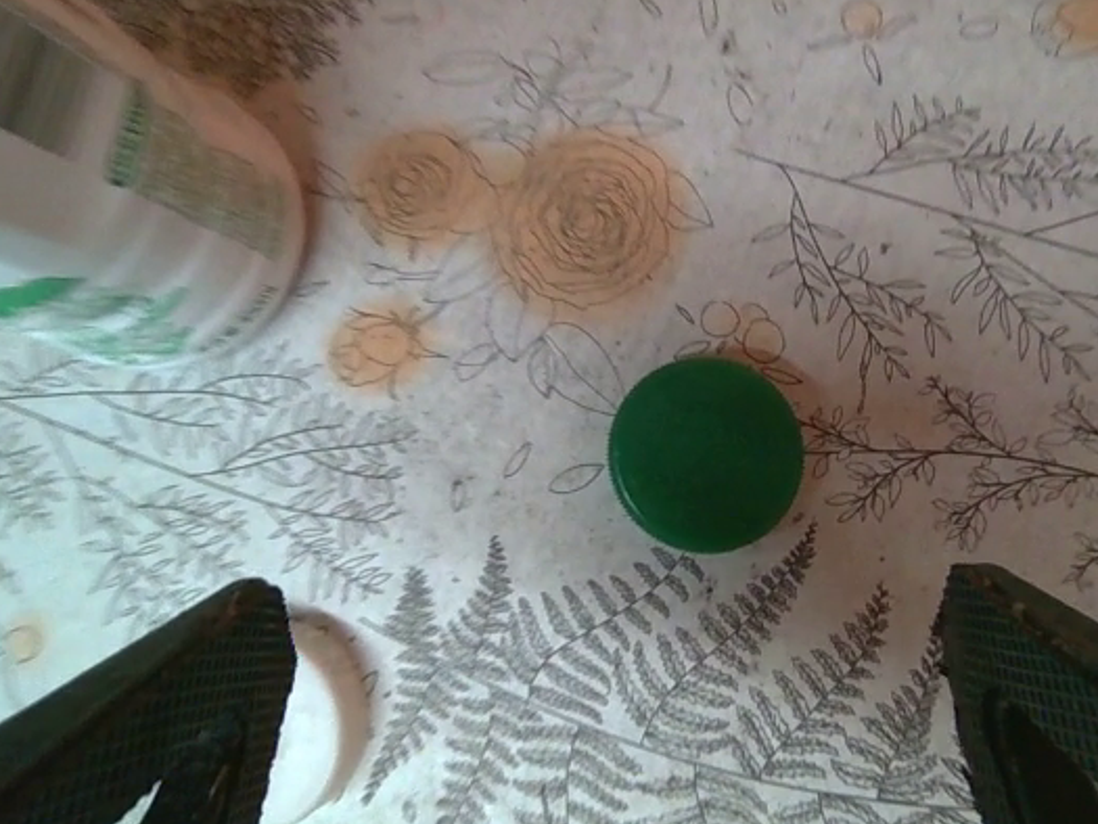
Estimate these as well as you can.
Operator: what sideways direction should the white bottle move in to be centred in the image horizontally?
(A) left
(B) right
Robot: B
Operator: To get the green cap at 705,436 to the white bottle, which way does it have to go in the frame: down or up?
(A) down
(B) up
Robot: B
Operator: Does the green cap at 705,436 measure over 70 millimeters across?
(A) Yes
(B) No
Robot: B
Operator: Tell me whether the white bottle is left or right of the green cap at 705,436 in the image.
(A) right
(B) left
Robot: B
